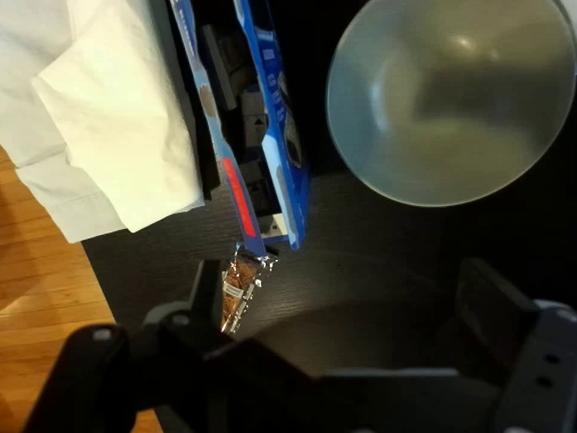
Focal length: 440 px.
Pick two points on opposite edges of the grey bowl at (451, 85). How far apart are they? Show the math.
Actual size ≈ 16.6 cm
Edge pixels: (326, 103), (570, 103)
Apparent size = 570 - 326 = 244 px
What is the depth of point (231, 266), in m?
0.460
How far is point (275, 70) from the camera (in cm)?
28.2
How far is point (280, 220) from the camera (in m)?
0.261
